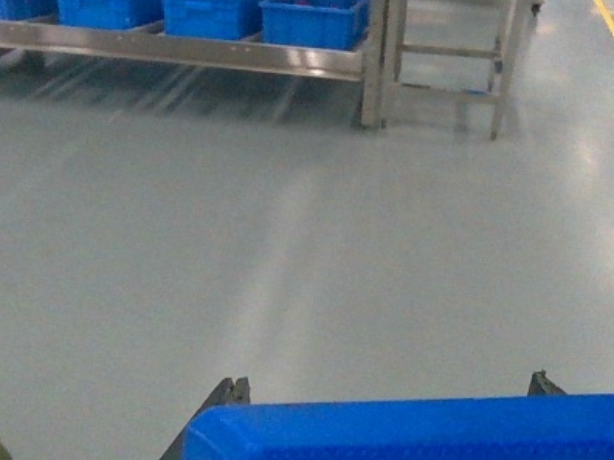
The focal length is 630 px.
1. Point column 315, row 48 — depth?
about 2.451 m
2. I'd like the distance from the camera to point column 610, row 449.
about 0.060 m
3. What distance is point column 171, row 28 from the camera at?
about 2.543 m
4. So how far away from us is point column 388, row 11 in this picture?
about 2.503 m
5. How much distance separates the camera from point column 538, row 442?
about 0.061 m
